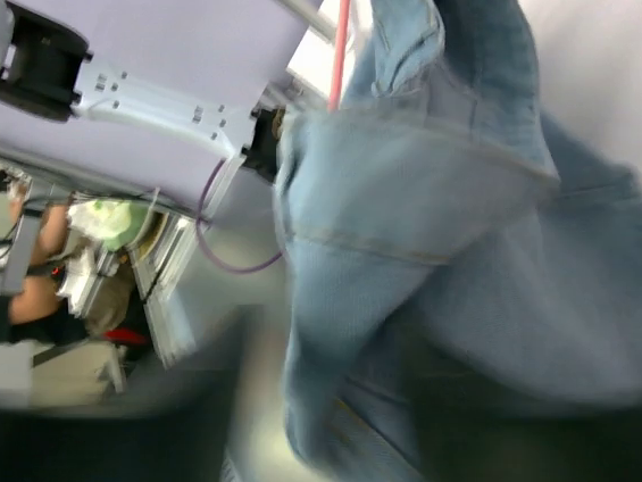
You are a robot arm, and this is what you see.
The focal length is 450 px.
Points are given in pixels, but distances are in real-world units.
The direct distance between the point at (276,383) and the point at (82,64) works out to 18 inches.
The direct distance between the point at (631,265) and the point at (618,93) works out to 7 inches.
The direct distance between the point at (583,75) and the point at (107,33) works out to 26 inches.
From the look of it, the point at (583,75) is 16 inches from the camera.
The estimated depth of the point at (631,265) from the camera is 12 inches.
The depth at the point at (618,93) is 15 inches.
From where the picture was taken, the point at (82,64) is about 19 inches away.
